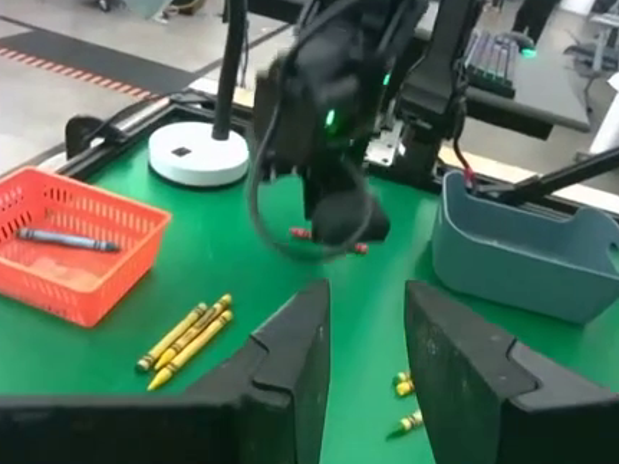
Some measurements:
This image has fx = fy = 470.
### How far is the fingertip position from the yellow crayon at (226, 316), in inches? Digits only.
12.2

### Fingertips: closer than 40 inches to the blue crayon at (30, 234)? Reply YES or NO.
YES

### I need the approach-axis distance from the fingertips to the orange-red crayon at (299, 233). [inches] Digits only.
15.2

### can u tell if the orange-red crayon at (299, 233) is left or right of gripper
left

